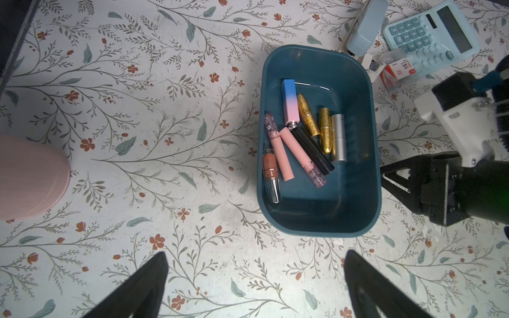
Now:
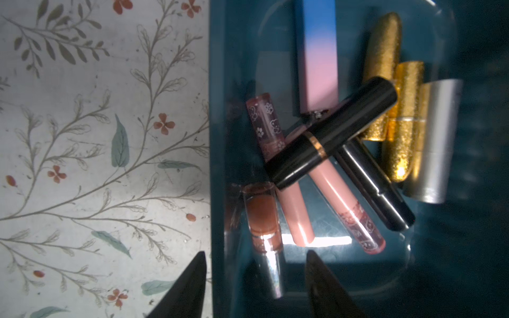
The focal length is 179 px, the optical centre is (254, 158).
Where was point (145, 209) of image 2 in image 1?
[209, 162]
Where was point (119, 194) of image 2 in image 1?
[197, 154]
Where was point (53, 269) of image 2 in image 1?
[151, 192]
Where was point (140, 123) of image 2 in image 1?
[213, 122]
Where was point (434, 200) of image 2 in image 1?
[342, 159]
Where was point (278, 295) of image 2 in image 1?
[276, 201]
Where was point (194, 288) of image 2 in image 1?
on the gripper
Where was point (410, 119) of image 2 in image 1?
[327, 127]
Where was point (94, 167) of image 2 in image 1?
[188, 139]
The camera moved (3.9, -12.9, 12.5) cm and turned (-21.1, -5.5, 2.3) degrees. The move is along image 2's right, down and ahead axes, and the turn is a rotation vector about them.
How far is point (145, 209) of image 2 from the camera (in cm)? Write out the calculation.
Match in image 1: (209, 162)
Lens distortion: small
Without the rotation = (209, 162) rotated by (21.1, 5.5, -2.3) degrees = (224, 96)
Parallax in y = 96 - 209 = -113 px
Pixels from centre = 96 - 158 = -62 px
Depth = (focal length × move down - pixels from centre × move ahead) / parallax = (179 × (-12.9) - (-62) × 12.5) / (-113) = (-2309.1 - (-775)) / (-113) = -1534.1 / (-113) = 13.6 cm
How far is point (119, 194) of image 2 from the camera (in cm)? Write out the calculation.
Match in image 1: (197, 154)
Lens distortion: small
Without the rotation = (197, 154) rotated by (21.1, 5.5, -2.3) degrees = (210, 88)
Parallax in y = 88 - 194 = -106 px
Pixels from centre = 88 - 158 = -70 px
Depth = (focal length × move down - pixels from centre × move ahead) / parallax = (179 × (-12.9) - (-70) × 12.5) / (-106) = (-2309.1 - (-875)) / (-106) = -1434.1 / (-106) = 13.5 cm
